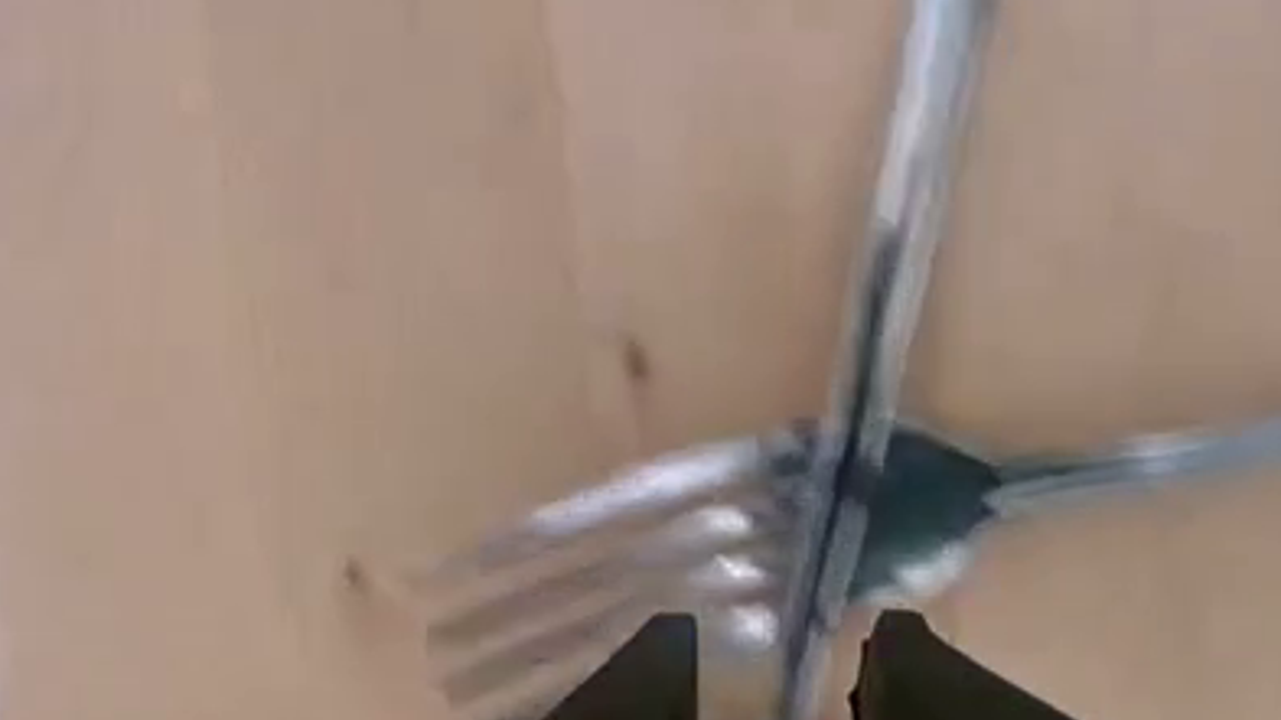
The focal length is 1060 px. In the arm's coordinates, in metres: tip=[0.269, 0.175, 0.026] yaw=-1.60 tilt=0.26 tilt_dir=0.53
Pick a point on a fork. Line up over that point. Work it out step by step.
Fork: pixel (591, 581)
Where the gripper would land: (805, 595)
Error right in the picture ≈ -0.029 m
Error up in the picture ≈ 0.000 m
Picture right, in the arm's axes = (cos(yaw), sin(yaw)) = (cos(-1.60), sin(-1.60)) = (-0.029, -1.000)
Picture up, in the arm's axes = (-sin(yaw), cos(yaw)) = (1.000, -0.029)
Move = error right · picture right + error up · picture up = -0.029 · (-0.029, -1.000) + 0.000 · (1.000, -0.029) = (0.001, 0.029) m
Target = tip + move = (0.269, 0.175) + (0.001, 0.029) = (0.270, 0.204) m
Length of the move = √(0.001² + 0.029²) = 0.029 m
Lined up already (within 0.02 m)? 0.029 ≥ 0.02, so no
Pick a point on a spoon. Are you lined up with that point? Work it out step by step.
Spoon: pixel (901, 236)
Where the gripper would land: (805, 595)
Error right in the picture ≈ 0.011 m
Error up in the picture ≈ 0.045 m
Picture right, in the arm's axes = (cos(yaw), sin(yaw)) = (cos(-1.60), sin(-1.60)) = (-0.029, -1.000)
Picture up, in the arm's axes = (-sin(yaw), cos(yaw)) = (1.000, -0.029)
Move = error right · picture right + error up · picture up = 0.011 · (-0.029, -1.000) + 0.045 · (1.000, -0.029) = (0.045, -0.012) m
Target = tip + move = (0.269, 0.175) + (0.045, -0.012) = (0.314, 0.163) m
Length of the move = √(0.045² + (-0.012)²) = 0.047 m
Lined up (within 0.02 m)? 0.047 ≥ 0.02, so no
